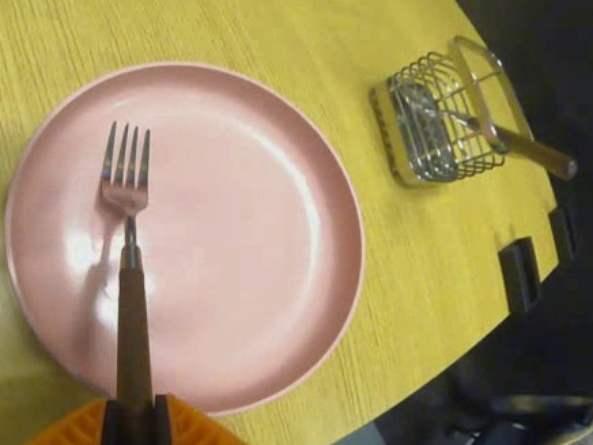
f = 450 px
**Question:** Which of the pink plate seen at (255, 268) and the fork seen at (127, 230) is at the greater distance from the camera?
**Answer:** Probably the pink plate.

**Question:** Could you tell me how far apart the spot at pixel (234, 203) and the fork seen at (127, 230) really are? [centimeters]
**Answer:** Estimated: 7.3 cm.

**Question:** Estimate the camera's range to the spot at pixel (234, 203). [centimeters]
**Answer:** I'd say 25.5 cm.

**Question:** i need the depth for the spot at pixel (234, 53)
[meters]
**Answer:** The camera is 0.299 m from the spot at pixel (234, 53).

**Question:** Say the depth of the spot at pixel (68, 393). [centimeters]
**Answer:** Roughly 18.3 cm.

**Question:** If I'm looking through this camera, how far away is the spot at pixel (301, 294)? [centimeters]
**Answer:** Depth: 26.8 cm.

